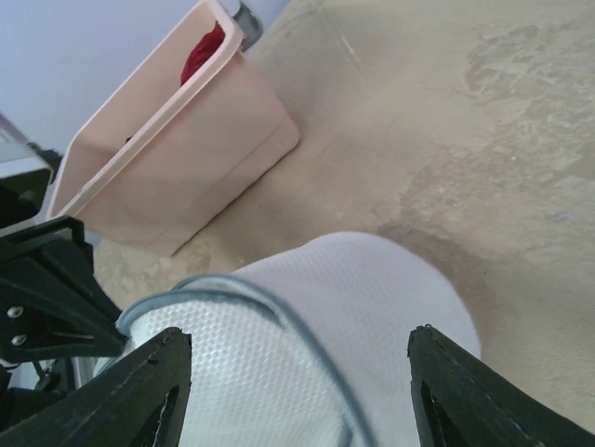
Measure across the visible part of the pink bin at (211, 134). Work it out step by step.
Real span ~ 24.4 cm
Edge pixels: (91, 230), (252, 69)
Apparent span = sqrt((252 - 91)**2 + (230 - 69)**2) = 228 px
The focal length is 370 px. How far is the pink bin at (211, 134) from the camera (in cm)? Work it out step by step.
Distance from the camera = focal length * real span / apparent span = 370 * 24.4 / 228 = 39.6 cm
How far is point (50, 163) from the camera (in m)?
0.20
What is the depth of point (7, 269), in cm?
19.8
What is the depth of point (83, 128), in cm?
51.8
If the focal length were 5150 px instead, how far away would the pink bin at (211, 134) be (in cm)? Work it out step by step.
Distance from the camera = focal length * real span / apparent span = 5150 * 24.4 / 228 = 551.1 cm
